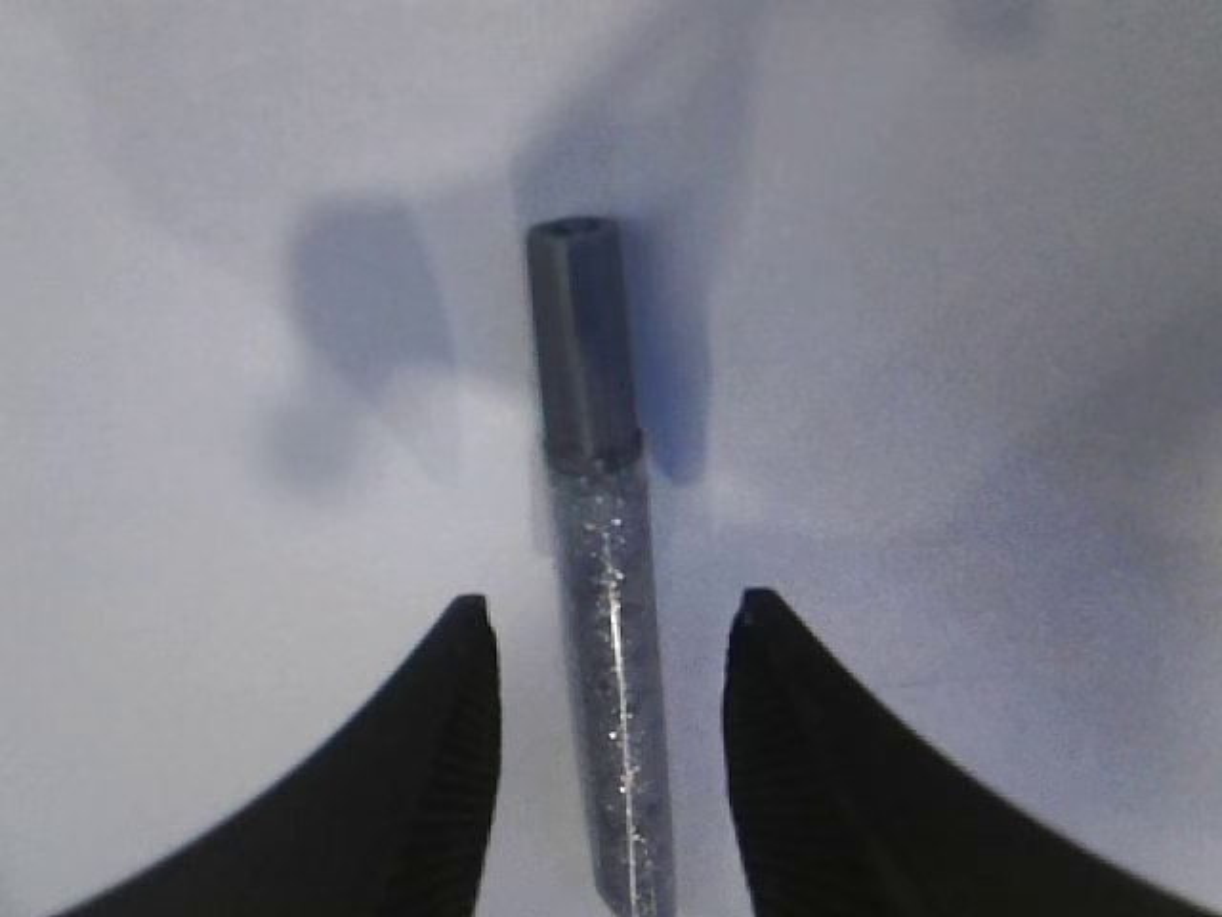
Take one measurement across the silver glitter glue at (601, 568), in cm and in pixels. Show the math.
True size ≈ 1.5 cm
Edges: (557, 573), (652, 563)
Size in the image = √((652 − 557)² + (573 − 563)²) = 96 px
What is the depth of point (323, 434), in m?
0.14
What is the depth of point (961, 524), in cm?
13.8
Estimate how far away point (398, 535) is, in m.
0.14
